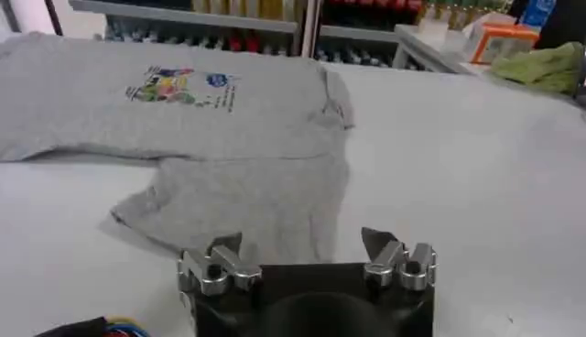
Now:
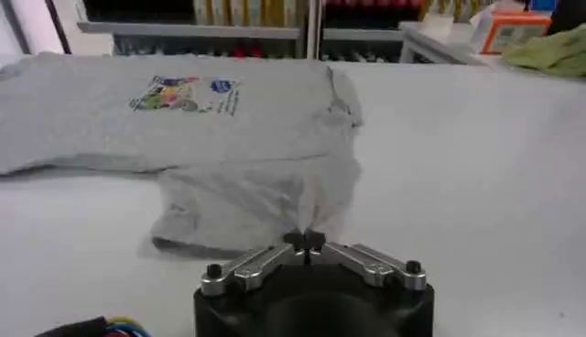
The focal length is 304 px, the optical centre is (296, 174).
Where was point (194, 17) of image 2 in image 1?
[191, 4]
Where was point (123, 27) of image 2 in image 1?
[117, 8]
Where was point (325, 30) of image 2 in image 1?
[322, 26]
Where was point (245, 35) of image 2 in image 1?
[242, 25]
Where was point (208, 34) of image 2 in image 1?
[204, 21]
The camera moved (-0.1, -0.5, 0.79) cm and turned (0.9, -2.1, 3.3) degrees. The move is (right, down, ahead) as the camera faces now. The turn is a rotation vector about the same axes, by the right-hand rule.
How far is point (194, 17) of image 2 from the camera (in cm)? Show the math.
In image 1: (191, 4)
Lens distortion: small
With the camera's turn undone = (191, 4) rotated by (-0.9, 2.1, -3.3) degrees = (195, 18)
Parallax in x = 195 − 194 = 1 px, too small to triangulate
Depth ≈ 123.5 cm
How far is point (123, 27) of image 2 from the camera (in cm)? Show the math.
In image 1: (117, 8)
Lens distortion: small
With the camera's turn undone = (117, 8) rotated by (-0.9, 2.1, -3.3) degrees = (124, 27)
Parallax in x = 124 − 123 = 1 px, too small to triangulate
Depth ≈ 118.9 cm
